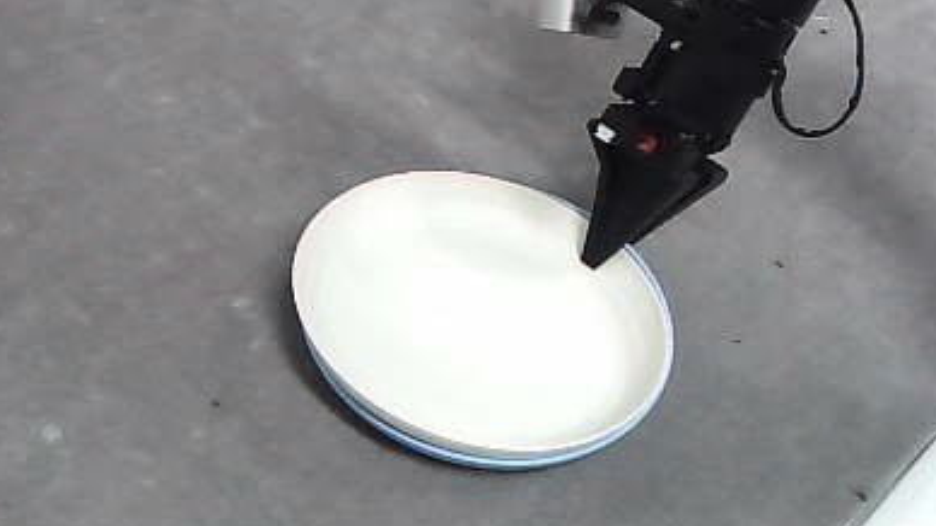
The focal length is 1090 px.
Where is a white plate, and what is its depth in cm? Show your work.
Location: (457, 322)
Edges: (300, 318), (667, 318)
Size in pixels = 667 − 300 = 367 px
Real size ≈ 19.4 cm
Depth = focal length × real size / size in pixels = 1090 × 19.4 / 367 = 57.6 cm
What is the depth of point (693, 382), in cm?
59.4
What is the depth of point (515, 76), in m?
0.741
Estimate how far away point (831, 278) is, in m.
0.655
